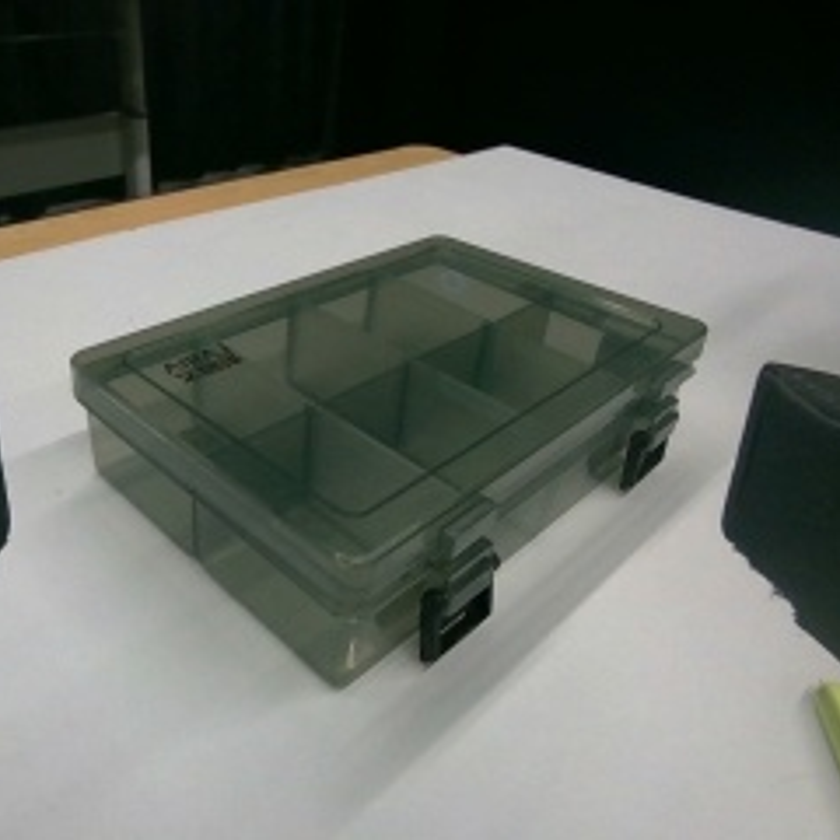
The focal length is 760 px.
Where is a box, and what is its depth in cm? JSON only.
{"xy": [246, 414], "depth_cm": 23.5}
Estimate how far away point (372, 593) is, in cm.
18.1
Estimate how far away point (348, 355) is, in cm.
29.5
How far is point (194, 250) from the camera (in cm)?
45.4
